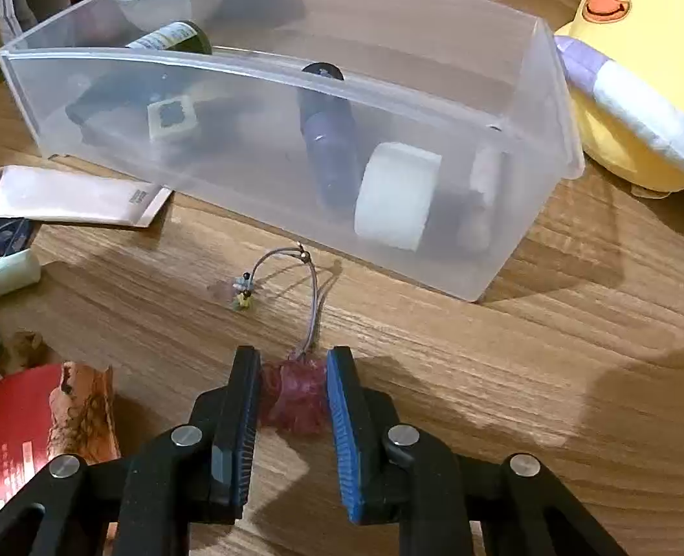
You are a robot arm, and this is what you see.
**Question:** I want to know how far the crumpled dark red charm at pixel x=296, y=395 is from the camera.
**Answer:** 125 millimetres

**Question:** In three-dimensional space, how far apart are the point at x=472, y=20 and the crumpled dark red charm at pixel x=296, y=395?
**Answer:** 221 millimetres

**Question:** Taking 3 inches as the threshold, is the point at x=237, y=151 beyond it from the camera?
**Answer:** yes

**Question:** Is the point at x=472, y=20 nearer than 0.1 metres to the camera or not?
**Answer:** no

